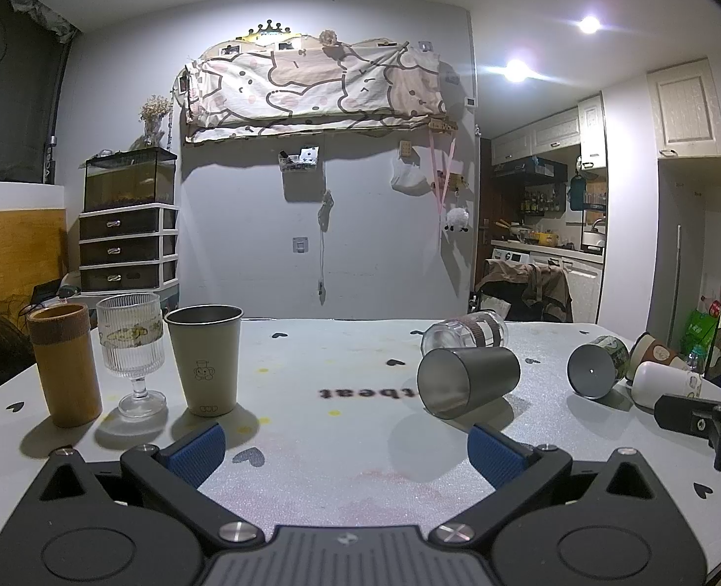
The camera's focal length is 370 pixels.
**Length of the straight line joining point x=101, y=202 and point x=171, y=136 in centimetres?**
Around 37cm, point to point.

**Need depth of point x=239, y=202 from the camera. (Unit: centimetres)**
It's about 127cm away.

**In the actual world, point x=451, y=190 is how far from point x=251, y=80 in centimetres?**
Around 86cm.

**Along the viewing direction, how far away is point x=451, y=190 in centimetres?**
133cm, roughly.

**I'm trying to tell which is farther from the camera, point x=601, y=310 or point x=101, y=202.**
My answer is point x=601, y=310.

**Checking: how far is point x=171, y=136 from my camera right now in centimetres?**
119cm.

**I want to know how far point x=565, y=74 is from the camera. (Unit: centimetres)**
Close to 165cm.

